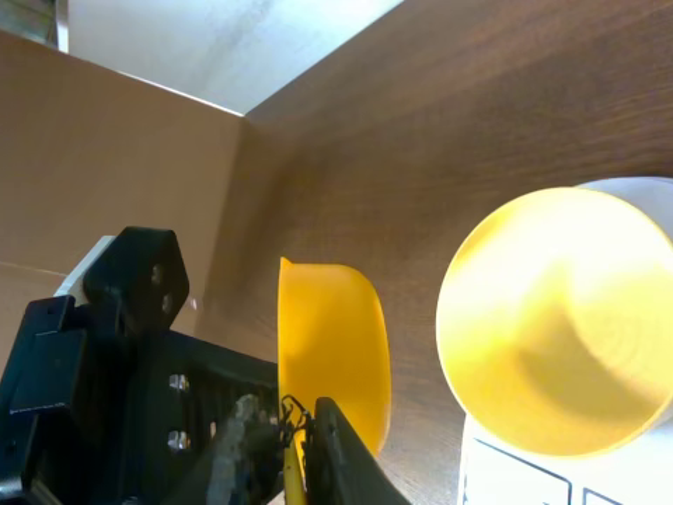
[request] Camera-to-point column 2, row 472 range?
[reply] 9.4 cm
[request] In this image, which is closer: point column 46, row 392 or point column 223, row 376?
[reply] point column 46, row 392
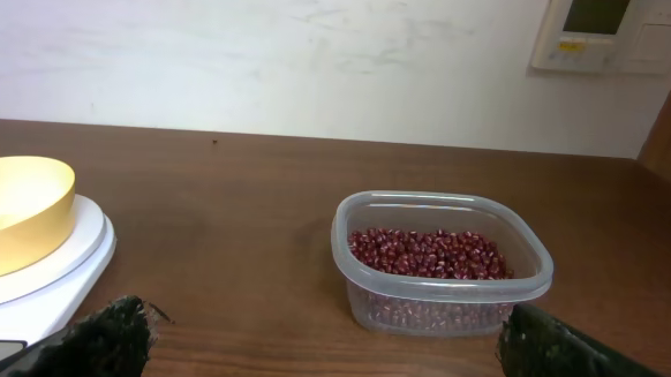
[request] Camera-to-point column 492, row 47 range?
[reply] 55.7 cm
[request] In this image, which is closer: point column 562, row 257 or point column 1, row 355?
[reply] point column 1, row 355
